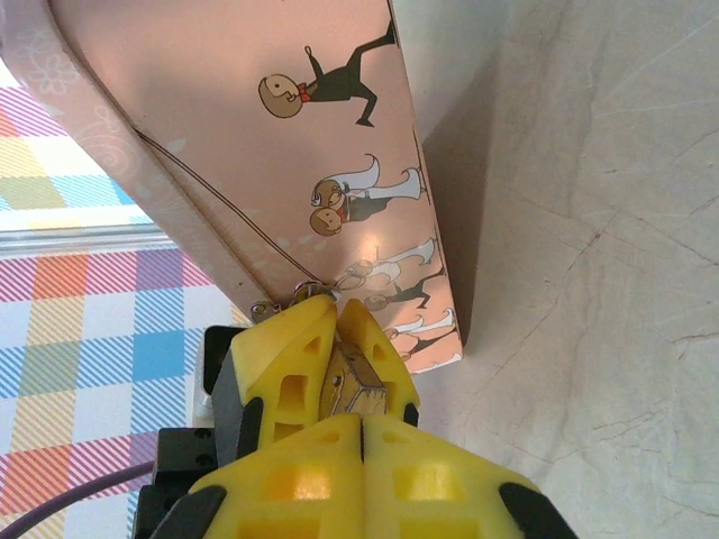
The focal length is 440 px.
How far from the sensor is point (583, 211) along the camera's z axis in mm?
168

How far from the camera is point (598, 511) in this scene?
17.2 centimetres

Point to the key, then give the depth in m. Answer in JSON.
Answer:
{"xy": [351, 387], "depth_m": 0.121}

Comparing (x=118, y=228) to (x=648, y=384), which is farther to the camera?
(x=118, y=228)

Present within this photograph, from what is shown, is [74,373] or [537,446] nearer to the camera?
[537,446]

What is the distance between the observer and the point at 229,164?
119mm

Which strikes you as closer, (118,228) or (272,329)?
(272,329)

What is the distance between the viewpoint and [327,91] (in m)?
0.109

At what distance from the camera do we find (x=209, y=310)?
0.844 meters

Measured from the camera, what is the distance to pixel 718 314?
12.2 centimetres

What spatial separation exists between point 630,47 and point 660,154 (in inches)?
1.48

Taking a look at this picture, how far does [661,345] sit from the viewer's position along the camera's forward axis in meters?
0.140

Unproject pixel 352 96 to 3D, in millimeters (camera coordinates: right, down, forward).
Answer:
(-1, -44, 112)

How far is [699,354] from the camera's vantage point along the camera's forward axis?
0.128 metres

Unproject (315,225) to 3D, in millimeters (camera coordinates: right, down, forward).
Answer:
(-12, -15, 141)

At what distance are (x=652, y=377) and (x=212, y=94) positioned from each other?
158mm

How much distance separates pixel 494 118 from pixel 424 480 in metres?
0.194

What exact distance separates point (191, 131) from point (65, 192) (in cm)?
79.0
